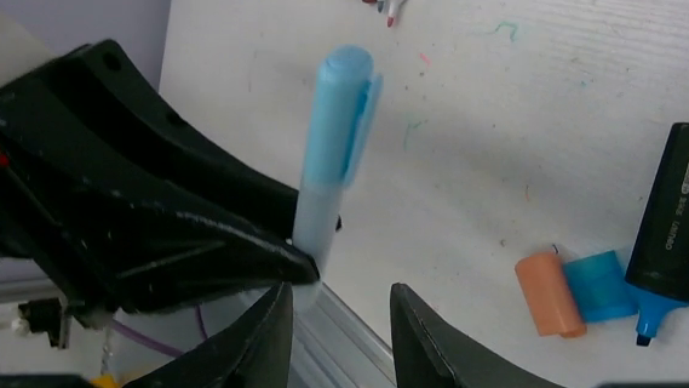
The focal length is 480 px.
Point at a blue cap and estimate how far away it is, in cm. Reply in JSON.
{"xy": [595, 277], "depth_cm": 22.6}
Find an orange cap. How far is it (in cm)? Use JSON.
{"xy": [541, 277], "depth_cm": 23.8}
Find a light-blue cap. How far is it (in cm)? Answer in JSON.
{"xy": [348, 92], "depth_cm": 14.1}
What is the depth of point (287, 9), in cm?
43.7
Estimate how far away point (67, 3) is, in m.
0.62
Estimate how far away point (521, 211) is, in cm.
26.4
